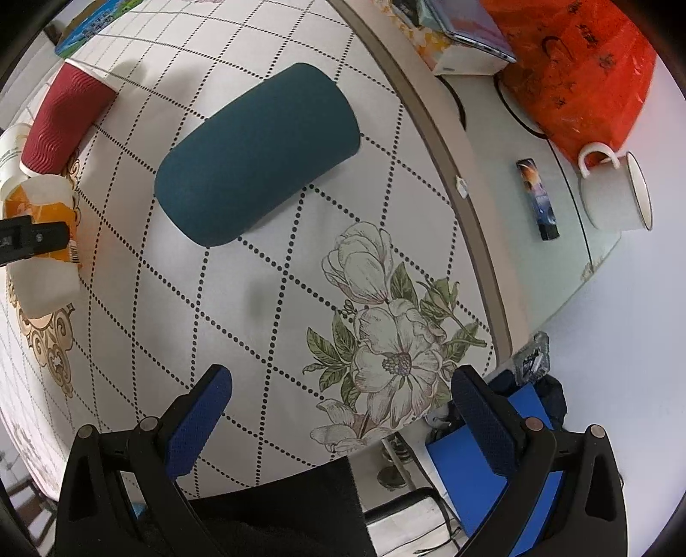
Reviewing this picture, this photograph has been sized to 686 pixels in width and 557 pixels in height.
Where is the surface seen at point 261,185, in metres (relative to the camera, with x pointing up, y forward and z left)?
(0.060, 0.137, 0.045)

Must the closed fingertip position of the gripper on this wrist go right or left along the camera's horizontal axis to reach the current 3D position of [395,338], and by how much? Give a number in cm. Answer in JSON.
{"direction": "right", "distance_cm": 4.4}

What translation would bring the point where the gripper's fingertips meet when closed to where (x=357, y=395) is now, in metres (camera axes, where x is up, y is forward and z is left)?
(-0.053, 0.084, -0.013)

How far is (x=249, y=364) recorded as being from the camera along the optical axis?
0.20 meters

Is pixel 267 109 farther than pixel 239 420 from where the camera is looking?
No

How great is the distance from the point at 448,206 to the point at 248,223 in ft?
0.56

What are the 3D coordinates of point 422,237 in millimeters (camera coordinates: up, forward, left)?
(45, 214, -69)

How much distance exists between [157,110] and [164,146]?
0.181ft

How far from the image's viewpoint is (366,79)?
0.656 ft

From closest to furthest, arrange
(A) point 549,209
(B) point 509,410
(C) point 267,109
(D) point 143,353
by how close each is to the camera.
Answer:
(B) point 509,410 → (C) point 267,109 → (D) point 143,353 → (A) point 549,209

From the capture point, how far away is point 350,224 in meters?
0.21

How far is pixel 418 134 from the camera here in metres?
0.21

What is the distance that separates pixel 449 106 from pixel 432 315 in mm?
217

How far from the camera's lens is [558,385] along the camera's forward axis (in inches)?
23.69

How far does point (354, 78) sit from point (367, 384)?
0.29 m

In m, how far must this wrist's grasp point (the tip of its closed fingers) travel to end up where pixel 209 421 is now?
0.07

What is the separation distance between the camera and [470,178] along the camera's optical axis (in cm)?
21.7

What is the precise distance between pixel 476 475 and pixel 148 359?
75.5cm

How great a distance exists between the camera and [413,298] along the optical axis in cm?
21.5

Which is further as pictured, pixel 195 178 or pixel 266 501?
pixel 266 501

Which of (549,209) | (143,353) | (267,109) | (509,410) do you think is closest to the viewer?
(509,410)

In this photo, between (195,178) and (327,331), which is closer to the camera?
(195,178)

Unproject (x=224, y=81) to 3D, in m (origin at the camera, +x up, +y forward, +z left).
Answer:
(0.206, 0.180, 0.115)

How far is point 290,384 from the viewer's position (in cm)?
20.5

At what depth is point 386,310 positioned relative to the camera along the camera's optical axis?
21.3 cm

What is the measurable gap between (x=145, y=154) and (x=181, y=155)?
0.401 feet

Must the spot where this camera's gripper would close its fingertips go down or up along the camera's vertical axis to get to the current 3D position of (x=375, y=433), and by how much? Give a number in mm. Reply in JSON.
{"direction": "down", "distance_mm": 95}
